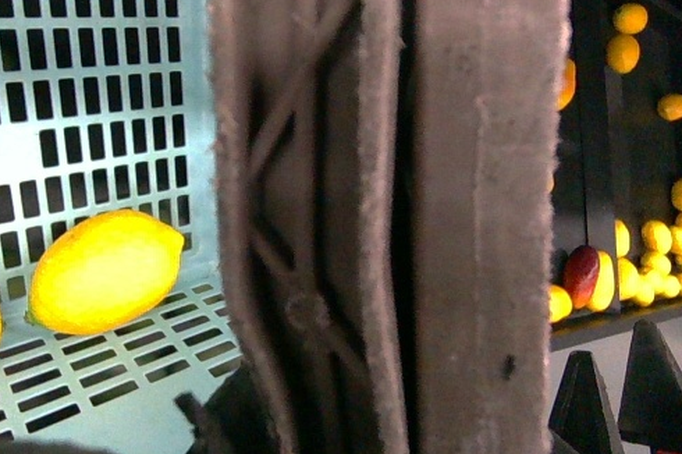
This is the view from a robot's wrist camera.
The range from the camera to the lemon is 290 mm.
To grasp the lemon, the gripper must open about 76 mm.
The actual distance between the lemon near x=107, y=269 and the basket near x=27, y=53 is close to 122 mm.
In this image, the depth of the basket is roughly 292 mm.
